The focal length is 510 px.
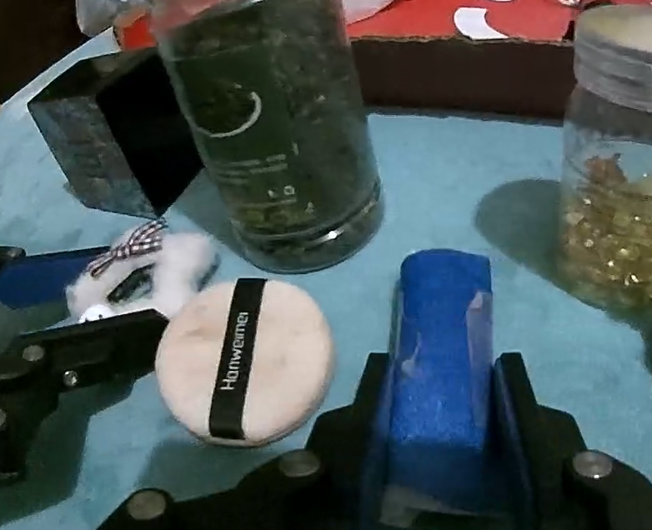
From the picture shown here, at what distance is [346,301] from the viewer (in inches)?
6.41

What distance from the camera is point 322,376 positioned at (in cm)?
13.7

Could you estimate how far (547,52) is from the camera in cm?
17.0

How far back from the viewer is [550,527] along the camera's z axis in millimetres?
63

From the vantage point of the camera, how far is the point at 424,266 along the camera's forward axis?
0.440ft

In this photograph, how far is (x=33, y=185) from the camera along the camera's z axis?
0.299m

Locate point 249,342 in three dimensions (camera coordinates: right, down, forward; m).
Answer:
(-0.022, 0.022, 0.144)

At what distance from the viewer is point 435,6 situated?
324 mm

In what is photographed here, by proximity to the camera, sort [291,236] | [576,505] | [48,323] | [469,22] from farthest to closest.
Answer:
[469,22], [48,323], [291,236], [576,505]

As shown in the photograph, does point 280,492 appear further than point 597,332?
No

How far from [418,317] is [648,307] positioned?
0.069 m

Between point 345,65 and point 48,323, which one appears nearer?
point 345,65

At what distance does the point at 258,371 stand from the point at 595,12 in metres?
0.127

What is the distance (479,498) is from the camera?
9.5 cm

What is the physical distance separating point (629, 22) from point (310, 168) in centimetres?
9.7

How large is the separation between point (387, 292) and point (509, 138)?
93 millimetres

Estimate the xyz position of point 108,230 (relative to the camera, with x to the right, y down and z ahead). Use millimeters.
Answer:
(-106, -15, 230)

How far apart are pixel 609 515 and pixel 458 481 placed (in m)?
0.043

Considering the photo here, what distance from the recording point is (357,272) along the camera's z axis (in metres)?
0.170

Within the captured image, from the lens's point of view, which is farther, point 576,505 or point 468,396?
point 468,396

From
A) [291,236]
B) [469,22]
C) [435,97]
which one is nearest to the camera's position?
[291,236]

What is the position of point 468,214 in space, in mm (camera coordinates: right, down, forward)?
(50, -18, 175)

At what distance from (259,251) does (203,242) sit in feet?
0.079
